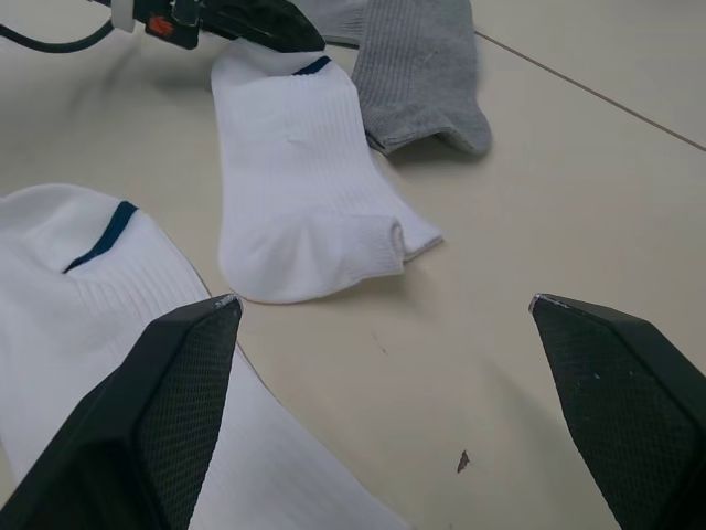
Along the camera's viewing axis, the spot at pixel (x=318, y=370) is 0.170 meters out.
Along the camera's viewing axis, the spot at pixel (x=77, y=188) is 0.220 meters out.
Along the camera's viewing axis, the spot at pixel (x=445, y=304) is 0.189 meters out.
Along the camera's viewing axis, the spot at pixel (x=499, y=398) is 0.162 meters out.
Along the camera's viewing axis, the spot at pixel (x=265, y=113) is 0.250 meters out.
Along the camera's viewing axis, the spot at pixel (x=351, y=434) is 0.155 meters out.
